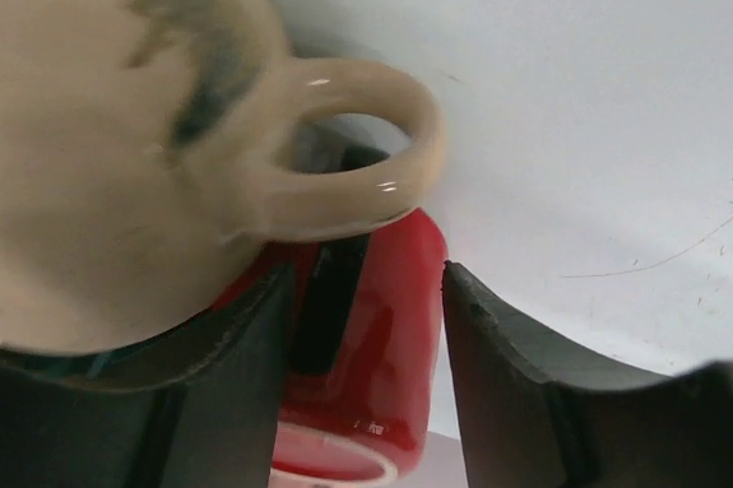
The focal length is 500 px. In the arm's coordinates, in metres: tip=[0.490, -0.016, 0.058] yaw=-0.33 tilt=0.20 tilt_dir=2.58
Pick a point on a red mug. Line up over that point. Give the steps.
Red mug: at (379, 334)
Going straight down, the gripper lands at: (369, 269)
Offset right in the image ≈ 0.006 m
Offset up in the image ≈ -0.002 m
Image right, in the arm's axes = (cos(yaw), sin(yaw)) = (cos(-0.33), sin(-0.33)) = (0.946, -0.324)
Image up, in the arm's axes = (-sin(yaw), cos(yaw)) = (0.324, 0.946)
Move = offset right * image right + offset up * image up = 0.006 * (0.946, -0.324) + (-0.002) * (0.324, 0.946) = (0.005, -0.004) m
Target = tip + move = (0.490, -0.016) + (0.005, -0.004) = (0.495, -0.020) m
Length of the move = sqrt(0.005^2 + (-0.004)^2) = 0.006 m
Lined up before the move (within 0.02 m)? 0.006 < 0.02, so yes
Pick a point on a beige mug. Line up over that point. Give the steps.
Beige mug: at (102, 131)
Going straight down, the gripper lands at: (369, 269)
Offset right in the image ≈ -0.036 m
Offset up in the image ≈ 0.073 m
Image right, in the arm's axes = (cos(yaw), sin(yaw)) = (cos(-0.33), sin(-0.33)) = (0.946, -0.324)
Image up, in the arm's axes = (-sin(yaw), cos(yaw)) = (0.324, 0.946)
Move = offset right * image right + offset up * image up = -0.036 * (0.946, -0.324) + 0.073 * (0.324, 0.946) = (-0.010, 0.081) m
Target = tip + move = (0.490, -0.016) + (-0.010, 0.081) = (0.480, 0.065) m
Length of the move = sqrt((-0.010)^2 + 0.081^2) = 0.082 m
Lined up before the move (within 0.02 m)? 0.082 >= 0.02, so no
